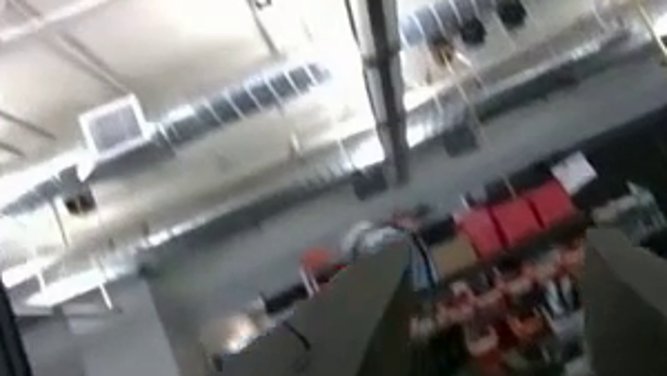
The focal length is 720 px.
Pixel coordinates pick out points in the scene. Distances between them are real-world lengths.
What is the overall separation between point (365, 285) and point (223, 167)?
4.221 metres

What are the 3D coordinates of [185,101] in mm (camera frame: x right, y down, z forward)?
(-700, -425, 3573)

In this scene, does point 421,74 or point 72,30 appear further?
point 421,74

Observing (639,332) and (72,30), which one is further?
(72,30)

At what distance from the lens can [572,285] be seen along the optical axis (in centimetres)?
228.6

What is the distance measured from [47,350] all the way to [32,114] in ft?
5.870

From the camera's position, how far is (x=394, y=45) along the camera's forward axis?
3.167m

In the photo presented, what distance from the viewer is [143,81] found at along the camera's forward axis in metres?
3.466

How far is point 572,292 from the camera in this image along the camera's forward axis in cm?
228.2

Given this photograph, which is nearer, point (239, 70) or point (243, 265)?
point (239, 70)

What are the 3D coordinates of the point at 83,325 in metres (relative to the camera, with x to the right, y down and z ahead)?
(-1.471, 0.813, 4.577)

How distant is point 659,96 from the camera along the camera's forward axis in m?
4.393

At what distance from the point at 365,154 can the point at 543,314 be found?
2218 millimetres

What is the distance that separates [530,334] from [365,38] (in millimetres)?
1433

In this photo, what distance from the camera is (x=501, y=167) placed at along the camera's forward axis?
175.39 inches

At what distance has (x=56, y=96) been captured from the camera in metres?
3.347

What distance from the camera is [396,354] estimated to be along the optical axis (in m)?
0.085

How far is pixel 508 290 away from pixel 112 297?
116.86 inches

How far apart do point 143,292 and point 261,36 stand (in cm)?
192.5

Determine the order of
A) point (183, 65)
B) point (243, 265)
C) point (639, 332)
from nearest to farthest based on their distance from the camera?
1. point (639, 332)
2. point (183, 65)
3. point (243, 265)

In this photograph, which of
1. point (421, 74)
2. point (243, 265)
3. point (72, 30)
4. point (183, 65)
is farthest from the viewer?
point (243, 265)

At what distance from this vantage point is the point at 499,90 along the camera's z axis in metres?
4.192

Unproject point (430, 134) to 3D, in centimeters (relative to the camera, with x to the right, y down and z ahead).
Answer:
(61.6, -33.7, 447.7)
